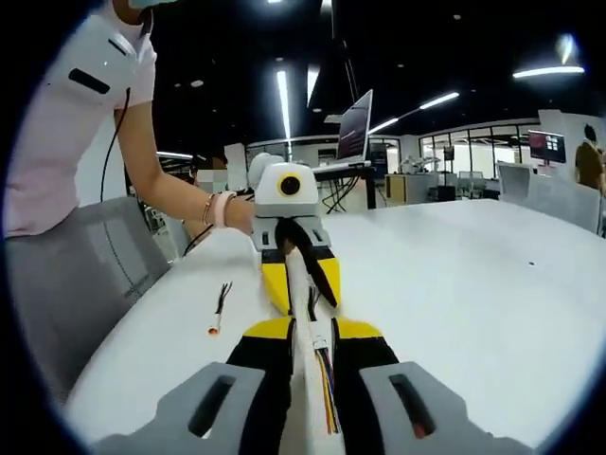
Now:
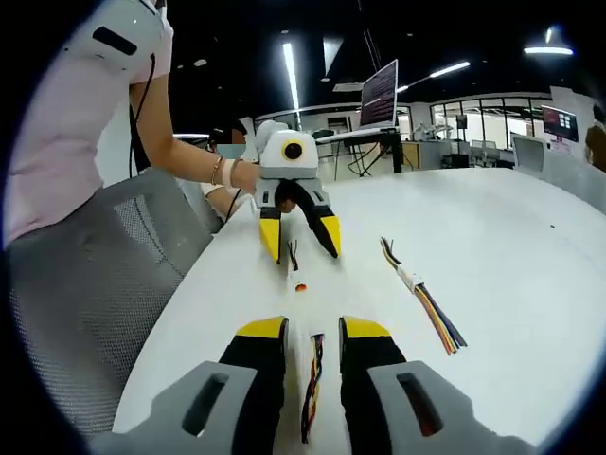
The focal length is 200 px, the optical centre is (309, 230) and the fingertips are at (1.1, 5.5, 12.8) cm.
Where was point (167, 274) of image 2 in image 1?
[128, 292]
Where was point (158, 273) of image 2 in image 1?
[121, 290]
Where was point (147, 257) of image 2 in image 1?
[112, 275]
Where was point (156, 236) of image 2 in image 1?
[121, 258]
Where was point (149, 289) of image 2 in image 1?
[110, 303]
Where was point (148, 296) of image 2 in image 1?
[109, 309]
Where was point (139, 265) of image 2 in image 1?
[104, 281]
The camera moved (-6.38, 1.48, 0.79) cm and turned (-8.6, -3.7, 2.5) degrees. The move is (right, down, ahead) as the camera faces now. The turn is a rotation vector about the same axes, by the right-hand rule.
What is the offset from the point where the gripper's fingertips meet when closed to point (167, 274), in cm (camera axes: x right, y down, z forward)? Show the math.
Same point in image 1: (128, 292)
Lens distortion: too large to triangulate
Depth by eye: about 20.8 cm
Right of the camera: about -18.5 cm
Down from the camera: about 5.7 cm
Offset = (right, down, depth) - fingertips = (-18.5, 5.7, 20.8) - (1.1, 5.5, 12.8) = (-19.6, 0.2, 8.0) cm
Is that point where the fingertips would close? no
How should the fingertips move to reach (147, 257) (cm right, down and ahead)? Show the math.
Same point in image 1: (112, 275)
Lens distortion: too large to triangulate
Depth by eye: about 18.9 cm
Right of the camera: about -20.4 cm
Down from the camera: about 3.4 cm
Offset = (right, down, depth) - fingertips = (-20.4, 3.4, 18.9) - (1.1, 5.5, 12.8) = (-21.5, -2.1, 6.1) cm
Is that point where the fingertips would close? no
